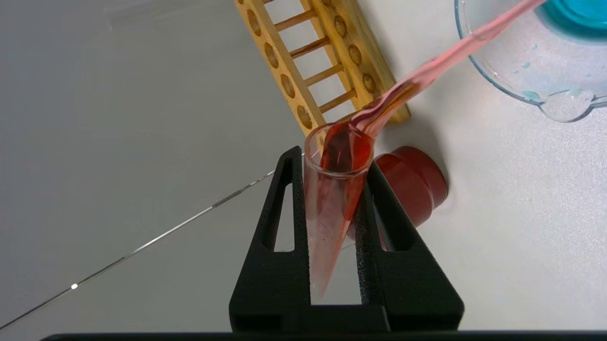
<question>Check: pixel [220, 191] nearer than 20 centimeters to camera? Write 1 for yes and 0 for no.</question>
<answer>0</answer>
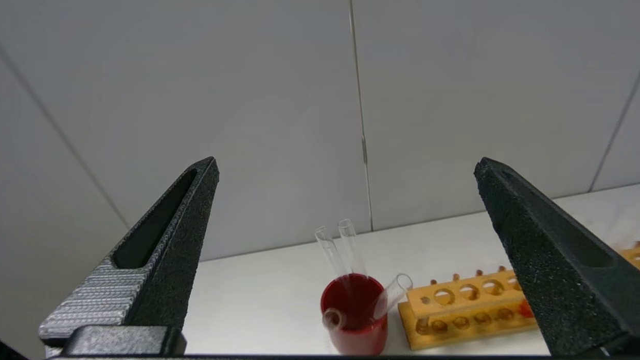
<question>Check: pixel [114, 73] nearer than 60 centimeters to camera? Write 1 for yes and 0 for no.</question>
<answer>1</answer>
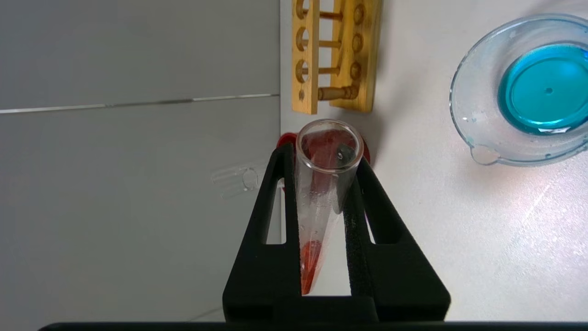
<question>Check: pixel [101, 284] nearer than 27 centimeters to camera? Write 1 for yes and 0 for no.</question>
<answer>0</answer>
